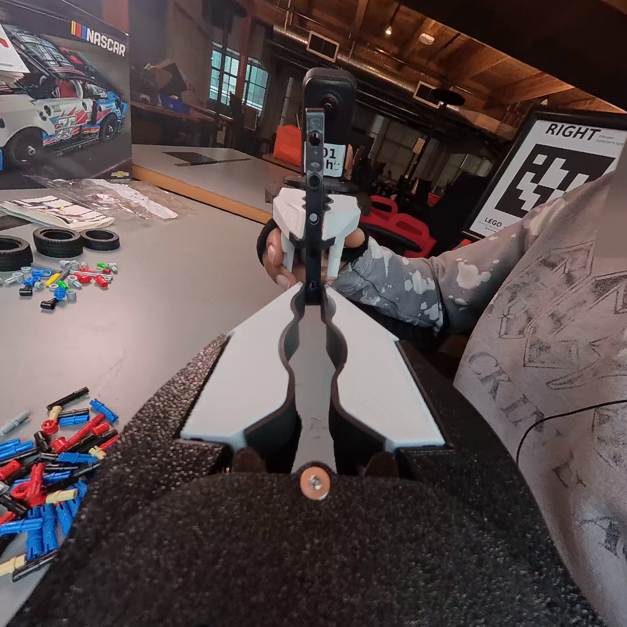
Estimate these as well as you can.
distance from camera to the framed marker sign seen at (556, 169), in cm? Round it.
59cm.
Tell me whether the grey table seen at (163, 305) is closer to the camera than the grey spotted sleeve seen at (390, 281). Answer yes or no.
yes
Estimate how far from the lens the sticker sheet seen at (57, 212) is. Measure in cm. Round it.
Its depth is about 39cm.
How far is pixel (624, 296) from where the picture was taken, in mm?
Its depth is about 220mm.
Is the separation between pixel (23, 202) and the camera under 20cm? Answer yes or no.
no
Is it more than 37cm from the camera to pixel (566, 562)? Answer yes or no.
no
